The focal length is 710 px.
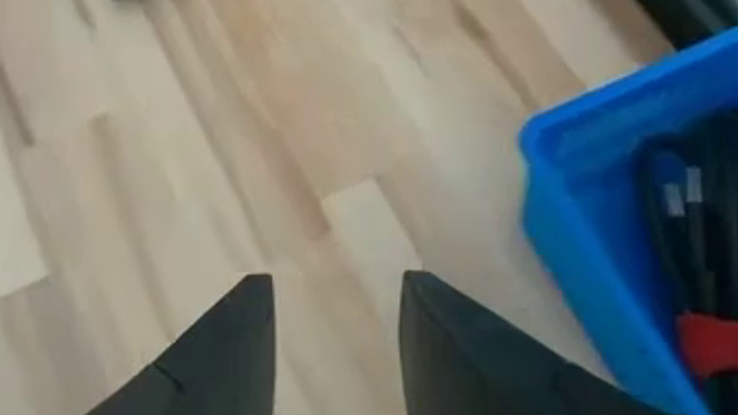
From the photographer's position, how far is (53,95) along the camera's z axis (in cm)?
26.1

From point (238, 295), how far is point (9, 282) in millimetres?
180

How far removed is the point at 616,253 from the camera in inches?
10.17

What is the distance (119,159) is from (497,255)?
14.1cm

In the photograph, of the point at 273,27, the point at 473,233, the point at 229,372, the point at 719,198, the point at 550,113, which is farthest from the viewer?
the point at 273,27

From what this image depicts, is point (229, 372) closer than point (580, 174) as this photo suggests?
Yes

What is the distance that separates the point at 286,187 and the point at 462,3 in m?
0.107

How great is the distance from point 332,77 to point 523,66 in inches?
2.94

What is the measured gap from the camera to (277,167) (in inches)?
10.26

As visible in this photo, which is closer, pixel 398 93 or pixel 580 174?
pixel 580 174

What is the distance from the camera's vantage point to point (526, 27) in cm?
29.1

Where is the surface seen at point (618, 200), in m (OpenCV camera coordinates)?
(0.086, -0.003, 0.263)

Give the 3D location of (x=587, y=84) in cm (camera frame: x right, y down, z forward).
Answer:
(8.3, -4.8, 28.5)

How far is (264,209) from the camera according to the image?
0.835 feet

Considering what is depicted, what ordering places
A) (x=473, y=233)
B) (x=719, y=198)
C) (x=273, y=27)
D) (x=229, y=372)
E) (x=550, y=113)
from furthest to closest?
(x=273, y=27) > (x=473, y=233) > (x=719, y=198) > (x=550, y=113) > (x=229, y=372)

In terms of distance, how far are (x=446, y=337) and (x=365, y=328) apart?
0.161 meters

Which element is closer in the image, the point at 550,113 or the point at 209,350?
the point at 209,350

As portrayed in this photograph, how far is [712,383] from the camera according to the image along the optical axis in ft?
0.755

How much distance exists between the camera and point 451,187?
26.5 centimetres

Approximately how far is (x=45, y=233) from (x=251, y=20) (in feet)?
0.378

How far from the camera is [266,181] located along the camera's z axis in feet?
0.848

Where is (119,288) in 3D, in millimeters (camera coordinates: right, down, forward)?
(-87, 28, 239)

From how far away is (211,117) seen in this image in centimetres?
26.5
